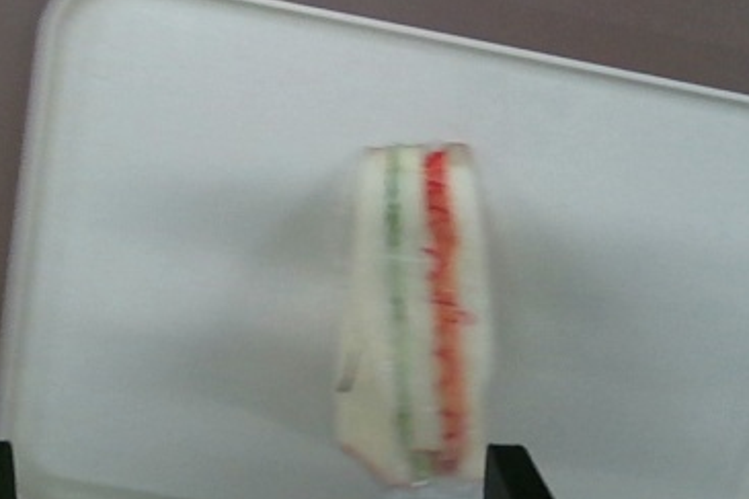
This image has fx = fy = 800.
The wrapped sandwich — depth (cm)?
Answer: Approx. 34.4 centimeters
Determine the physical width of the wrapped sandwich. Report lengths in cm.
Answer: Approx. 6.3 centimeters
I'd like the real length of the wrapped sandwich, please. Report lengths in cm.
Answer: Approx. 14.9 centimeters
